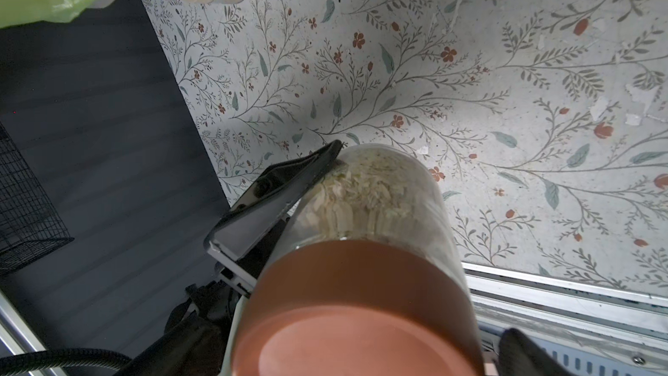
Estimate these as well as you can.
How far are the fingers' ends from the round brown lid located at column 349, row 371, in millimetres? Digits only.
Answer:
12
